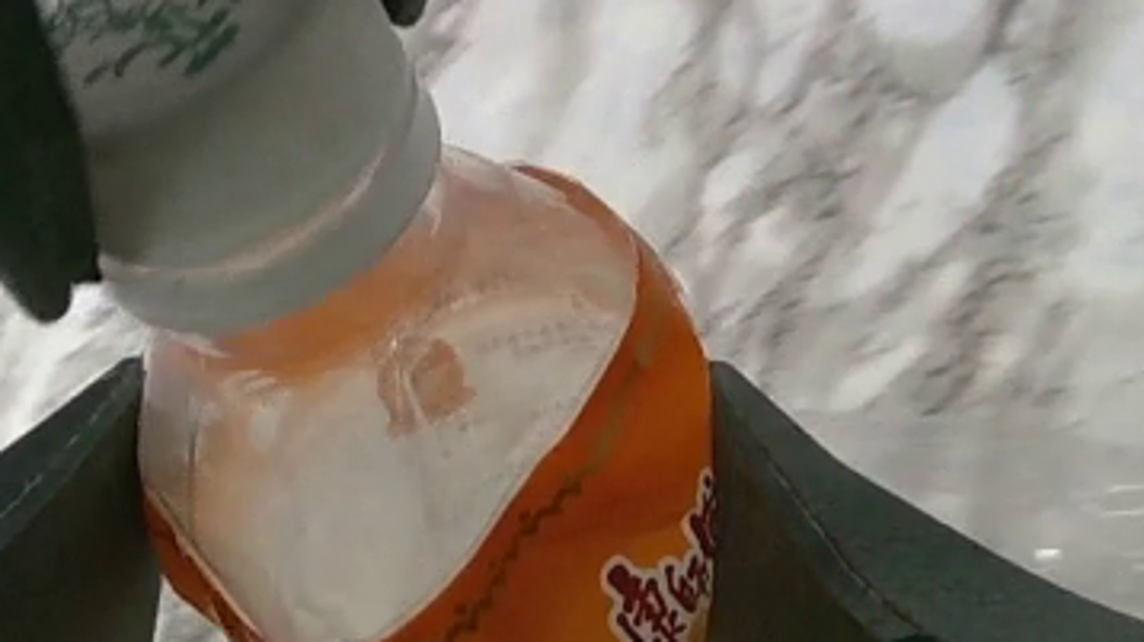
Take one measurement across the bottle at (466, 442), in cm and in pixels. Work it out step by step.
True size ≈ 5.5 cm
Opposite edges: (149, 506), (707, 395)
Size in pixels = √((707 − 149)² + (506 − 395)²) = 569 px
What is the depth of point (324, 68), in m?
0.089
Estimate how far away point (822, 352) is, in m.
0.334
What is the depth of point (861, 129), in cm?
35.7
